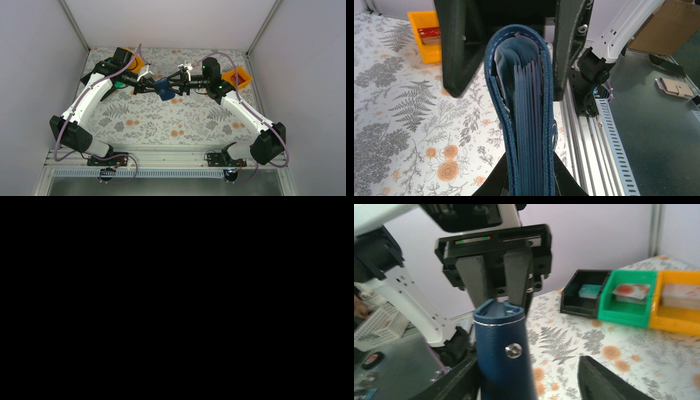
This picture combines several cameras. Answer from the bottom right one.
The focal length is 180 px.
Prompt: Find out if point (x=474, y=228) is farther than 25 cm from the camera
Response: Nope.

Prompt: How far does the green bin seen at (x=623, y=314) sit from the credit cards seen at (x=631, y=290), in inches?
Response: 4.5 in.

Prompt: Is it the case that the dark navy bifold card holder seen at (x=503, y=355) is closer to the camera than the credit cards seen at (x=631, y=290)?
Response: Yep.

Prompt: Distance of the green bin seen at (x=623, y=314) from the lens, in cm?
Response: 45.7 cm.

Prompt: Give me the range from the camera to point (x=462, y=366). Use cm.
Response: 7.9 cm.

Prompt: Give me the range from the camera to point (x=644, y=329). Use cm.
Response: 45.1 cm.

